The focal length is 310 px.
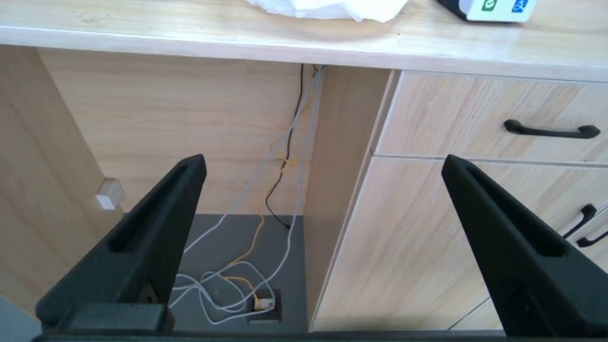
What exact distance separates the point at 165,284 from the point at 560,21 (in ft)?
1.994

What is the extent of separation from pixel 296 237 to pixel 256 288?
271 millimetres

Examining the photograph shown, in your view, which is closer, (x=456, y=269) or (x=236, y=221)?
(x=456, y=269)

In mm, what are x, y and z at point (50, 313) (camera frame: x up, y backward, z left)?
(-28, -67, 52)

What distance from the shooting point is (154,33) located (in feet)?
1.067

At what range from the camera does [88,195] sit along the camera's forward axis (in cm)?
105.9

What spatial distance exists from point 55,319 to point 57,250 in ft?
3.604

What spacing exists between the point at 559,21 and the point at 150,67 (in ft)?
2.878

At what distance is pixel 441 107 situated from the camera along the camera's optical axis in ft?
1.273

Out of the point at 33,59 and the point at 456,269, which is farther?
the point at 33,59

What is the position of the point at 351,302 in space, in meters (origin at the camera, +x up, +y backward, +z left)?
(-0.326, -0.835, -0.124)

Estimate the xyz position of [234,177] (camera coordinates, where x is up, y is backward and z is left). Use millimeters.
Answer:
(-1, -1184, 253)

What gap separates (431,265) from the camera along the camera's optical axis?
693 millimetres

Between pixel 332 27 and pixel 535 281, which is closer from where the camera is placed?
pixel 535 281

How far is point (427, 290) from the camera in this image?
79.1 cm

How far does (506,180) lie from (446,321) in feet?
2.106

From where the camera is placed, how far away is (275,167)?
1.149 metres

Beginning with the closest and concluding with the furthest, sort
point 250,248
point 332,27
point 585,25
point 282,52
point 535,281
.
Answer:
point 535,281 → point 282,52 → point 332,27 → point 585,25 → point 250,248

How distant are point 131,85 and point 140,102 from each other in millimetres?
58

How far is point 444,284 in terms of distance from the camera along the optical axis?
0.769m

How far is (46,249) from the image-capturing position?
0.886 metres

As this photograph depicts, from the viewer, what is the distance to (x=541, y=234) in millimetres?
92

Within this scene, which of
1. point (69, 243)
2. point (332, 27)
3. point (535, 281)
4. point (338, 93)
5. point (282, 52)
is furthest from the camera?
point (69, 243)
